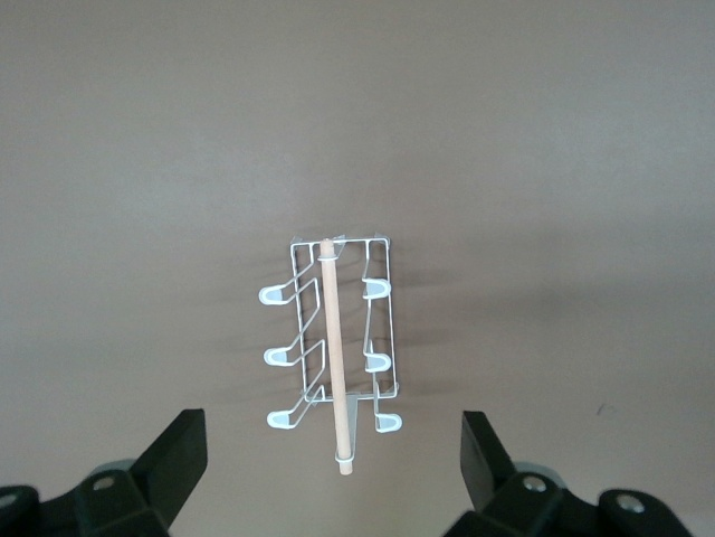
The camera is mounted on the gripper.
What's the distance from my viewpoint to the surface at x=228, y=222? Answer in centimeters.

The depth is 59.6 centimeters.

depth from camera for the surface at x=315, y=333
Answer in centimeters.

Maybe 61.7 centimeters.

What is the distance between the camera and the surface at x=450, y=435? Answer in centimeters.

The depth is 63.5 centimeters.

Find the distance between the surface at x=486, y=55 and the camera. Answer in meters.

Depth: 0.553 meters.

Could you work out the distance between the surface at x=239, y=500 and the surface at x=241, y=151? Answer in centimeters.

They're about 52.0 centimeters apart.

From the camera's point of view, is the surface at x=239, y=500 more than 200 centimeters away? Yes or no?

no

